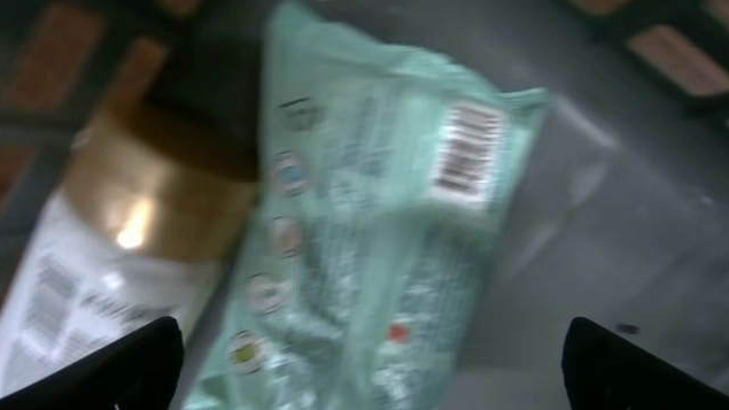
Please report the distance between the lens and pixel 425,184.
I'd say 4.5 inches.
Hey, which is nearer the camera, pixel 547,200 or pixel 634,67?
pixel 634,67
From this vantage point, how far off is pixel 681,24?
About 3.0 inches.
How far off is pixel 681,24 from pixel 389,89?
2.7 inches
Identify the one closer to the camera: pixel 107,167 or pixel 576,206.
Pixel 107,167.
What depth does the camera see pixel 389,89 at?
Maybe 4.4 inches.
